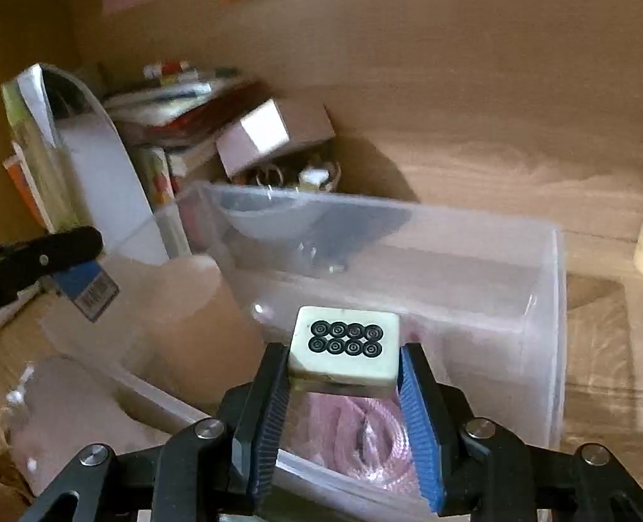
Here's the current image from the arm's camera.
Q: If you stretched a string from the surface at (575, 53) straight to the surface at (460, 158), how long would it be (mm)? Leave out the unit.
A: 130
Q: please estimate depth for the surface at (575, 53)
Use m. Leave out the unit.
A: 0.202
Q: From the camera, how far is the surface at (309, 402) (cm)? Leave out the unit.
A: 19.5
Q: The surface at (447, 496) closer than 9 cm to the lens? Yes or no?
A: Yes
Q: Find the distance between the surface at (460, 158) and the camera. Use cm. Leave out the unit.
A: 29.6
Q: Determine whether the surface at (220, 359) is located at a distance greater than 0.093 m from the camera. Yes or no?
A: Yes
